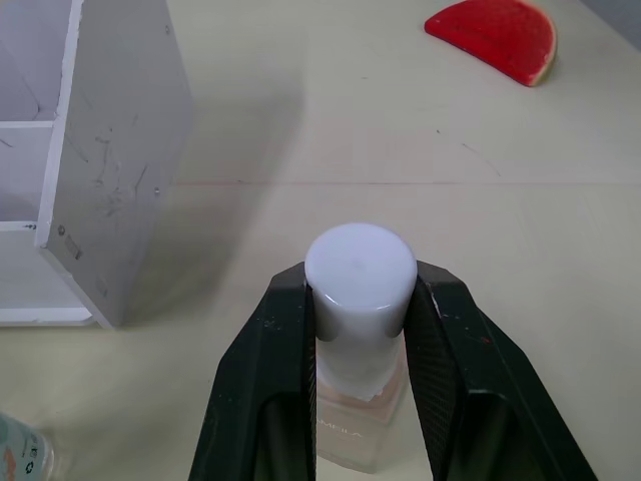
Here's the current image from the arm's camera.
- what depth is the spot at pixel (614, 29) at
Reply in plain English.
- Roughly 42.3 cm.
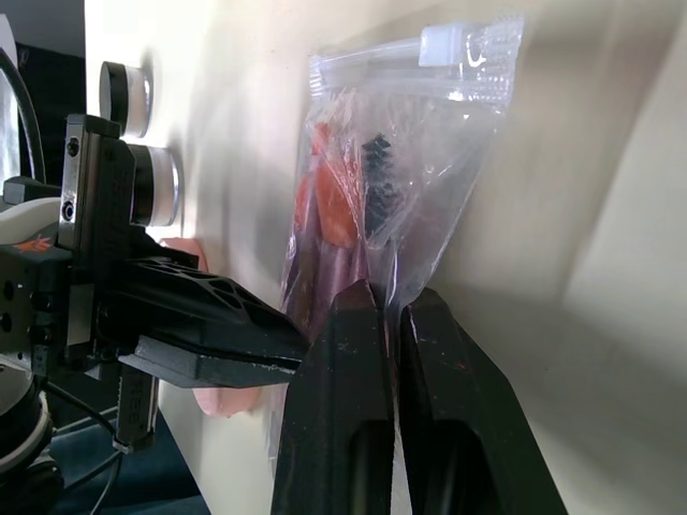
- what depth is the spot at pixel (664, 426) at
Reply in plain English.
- Roughly 6.8 cm.
